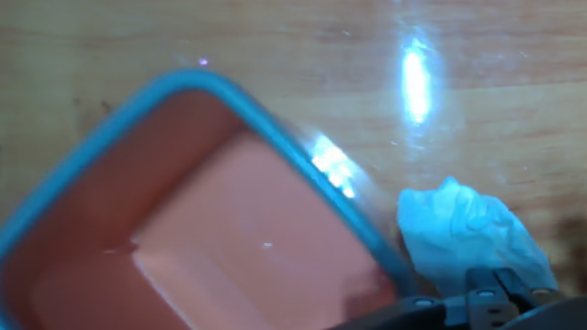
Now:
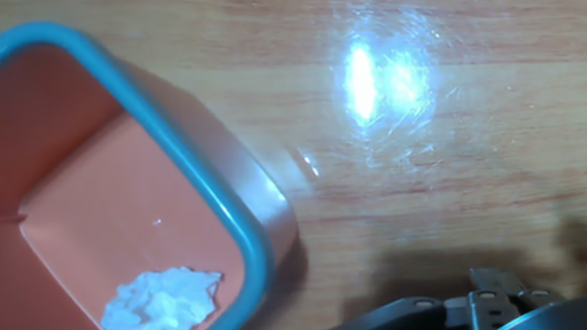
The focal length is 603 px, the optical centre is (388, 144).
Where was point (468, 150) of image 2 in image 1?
[561, 167]
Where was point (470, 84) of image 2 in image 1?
[559, 102]
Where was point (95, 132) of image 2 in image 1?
[198, 163]
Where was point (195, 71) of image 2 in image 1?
[291, 99]
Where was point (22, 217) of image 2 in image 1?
[134, 246]
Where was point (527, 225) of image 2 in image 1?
out of view
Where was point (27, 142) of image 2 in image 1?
[148, 176]
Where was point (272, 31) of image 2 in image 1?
[363, 58]
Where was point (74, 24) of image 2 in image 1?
[173, 59]
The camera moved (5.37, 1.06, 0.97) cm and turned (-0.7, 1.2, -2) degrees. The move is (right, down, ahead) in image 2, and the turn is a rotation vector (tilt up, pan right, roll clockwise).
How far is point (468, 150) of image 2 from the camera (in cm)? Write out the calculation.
Same point in image 1: (561, 167)
Lens distortion: small
Corrected for the turn = (561, 167) rotated by (0.7, -1.2, 2) degrees = (547, 165)
Disparity in x = 547 - 468 = 79 px
Pixels from centre = 547 - 388 = 159 px
Depth = (focal length * move right - pixels from centre * move ahead) / disparity = (603 * 5.37 - 159 * 0.97) / 79 = (3238.11 - 154.23) / 79 = 3083.88 / 79 = 39.0 cm
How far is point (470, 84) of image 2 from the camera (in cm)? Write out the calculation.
Same point in image 1: (559, 102)
Lens distortion: small
Corrected for the turn = (559, 102) rotated by (0.7, -1.2, 2) degrees = (547, 101)
Disparity in x = 547 - 470 = 77 px
Pixels from centre = 547 - 388 = 159 px
Depth = (focal length * move right - pixels from centre * move ahead) / disparity = (603 * 5.37 - 159 * 0.97) / 77 = (3238.11 - 154.23) / 77 = 3083.88 / 77 = 40.1 cm
